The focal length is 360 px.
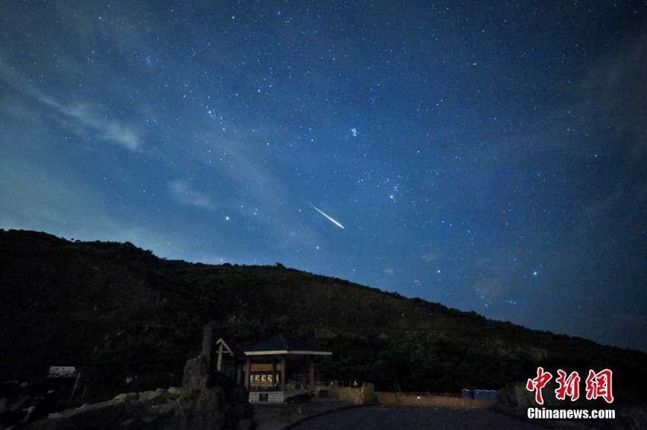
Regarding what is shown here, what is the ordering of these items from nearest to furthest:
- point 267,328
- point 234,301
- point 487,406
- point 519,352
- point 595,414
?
point 595,414 < point 487,406 < point 519,352 < point 267,328 < point 234,301

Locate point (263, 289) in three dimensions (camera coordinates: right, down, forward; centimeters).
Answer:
(-1234, 1541, 7438)

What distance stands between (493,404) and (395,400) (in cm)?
678

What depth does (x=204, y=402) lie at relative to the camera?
12.3 m

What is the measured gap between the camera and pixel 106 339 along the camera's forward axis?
122 feet

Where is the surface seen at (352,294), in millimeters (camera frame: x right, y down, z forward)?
(6110, 16944, 77062)

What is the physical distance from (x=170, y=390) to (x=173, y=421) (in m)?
6.78

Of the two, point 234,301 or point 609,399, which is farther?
point 234,301

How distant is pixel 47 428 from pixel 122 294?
1861 inches

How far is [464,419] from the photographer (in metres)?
18.0

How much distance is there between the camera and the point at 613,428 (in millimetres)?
11648

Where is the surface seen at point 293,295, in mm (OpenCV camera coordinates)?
(-6102, 16374, 73062)

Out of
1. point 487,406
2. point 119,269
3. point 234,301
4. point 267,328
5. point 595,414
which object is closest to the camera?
point 595,414

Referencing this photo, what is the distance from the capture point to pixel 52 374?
28.4m

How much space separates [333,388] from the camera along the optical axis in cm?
2812

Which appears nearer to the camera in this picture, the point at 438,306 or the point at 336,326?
the point at 336,326

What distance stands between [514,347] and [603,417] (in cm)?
4127

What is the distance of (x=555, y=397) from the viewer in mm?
15961

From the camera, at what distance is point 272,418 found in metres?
17.3

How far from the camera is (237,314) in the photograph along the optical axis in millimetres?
60719

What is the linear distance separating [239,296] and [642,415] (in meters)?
65.7

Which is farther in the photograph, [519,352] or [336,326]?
[336,326]

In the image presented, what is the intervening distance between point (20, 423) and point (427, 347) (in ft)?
110
